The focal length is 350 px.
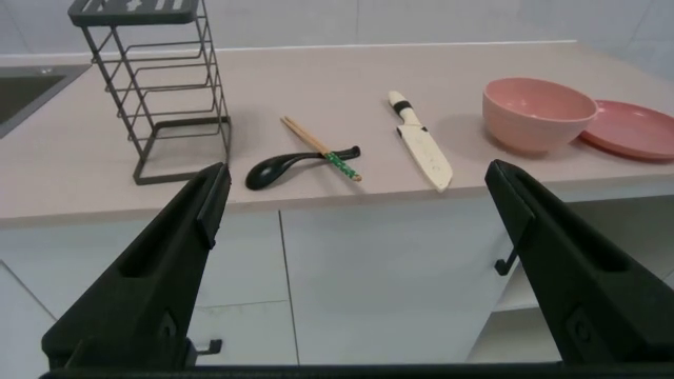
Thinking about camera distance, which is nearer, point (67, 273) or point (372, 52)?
point (67, 273)

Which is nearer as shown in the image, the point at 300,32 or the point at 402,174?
the point at 402,174

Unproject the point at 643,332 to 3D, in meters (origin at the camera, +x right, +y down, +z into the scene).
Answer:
(0.060, 0.026, 0.067)

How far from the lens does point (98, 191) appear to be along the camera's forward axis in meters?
0.445

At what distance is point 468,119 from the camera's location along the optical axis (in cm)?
59.2

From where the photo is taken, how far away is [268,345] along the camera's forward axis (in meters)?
0.680

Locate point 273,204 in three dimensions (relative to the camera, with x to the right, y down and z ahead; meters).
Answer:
(-0.077, 0.011, 0.429)

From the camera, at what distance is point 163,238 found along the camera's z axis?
95mm

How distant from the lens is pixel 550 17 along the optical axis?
92.4 cm

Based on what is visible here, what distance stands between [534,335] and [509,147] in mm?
694

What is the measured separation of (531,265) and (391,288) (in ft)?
1.672

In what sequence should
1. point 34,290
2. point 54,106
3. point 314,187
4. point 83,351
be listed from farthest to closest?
1. point 54,106
2. point 34,290
3. point 314,187
4. point 83,351

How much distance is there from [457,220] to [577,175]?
0.555ft

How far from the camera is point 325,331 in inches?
26.13

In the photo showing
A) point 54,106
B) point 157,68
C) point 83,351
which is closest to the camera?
point 83,351

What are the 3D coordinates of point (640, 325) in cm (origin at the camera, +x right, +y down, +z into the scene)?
(6.1, 2.6, 6.8)

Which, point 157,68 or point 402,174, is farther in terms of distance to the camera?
point 157,68

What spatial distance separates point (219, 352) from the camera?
642mm

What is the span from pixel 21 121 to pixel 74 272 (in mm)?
295

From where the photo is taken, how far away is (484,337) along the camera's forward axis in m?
0.945

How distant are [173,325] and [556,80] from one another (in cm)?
88.5

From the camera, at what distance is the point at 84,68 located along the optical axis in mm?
765

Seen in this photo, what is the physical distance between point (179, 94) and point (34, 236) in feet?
1.139
